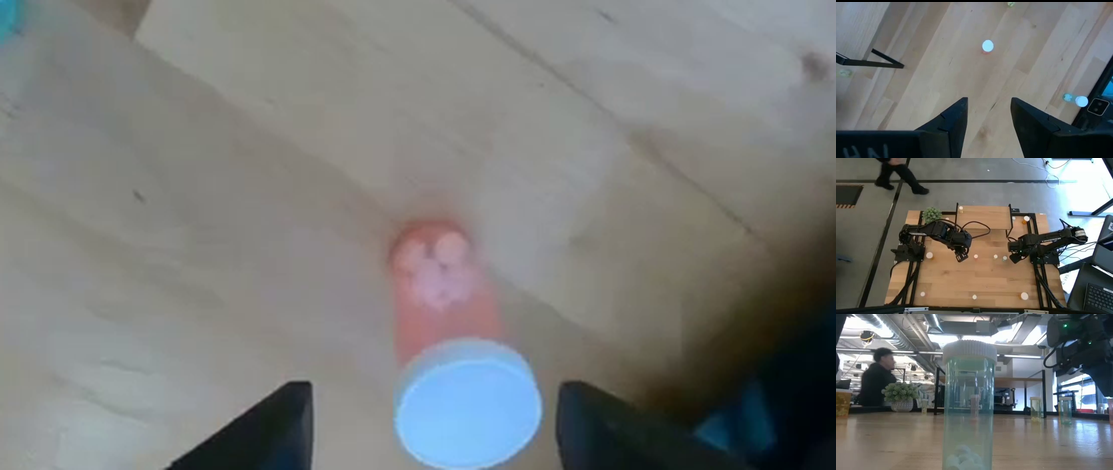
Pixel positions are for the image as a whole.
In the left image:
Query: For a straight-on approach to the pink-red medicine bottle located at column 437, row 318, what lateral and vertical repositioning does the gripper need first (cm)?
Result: Left 0.0 centimetres, up 0.6 centimetres.
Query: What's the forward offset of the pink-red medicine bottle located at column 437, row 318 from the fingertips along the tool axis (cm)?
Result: 2.5 centimetres.
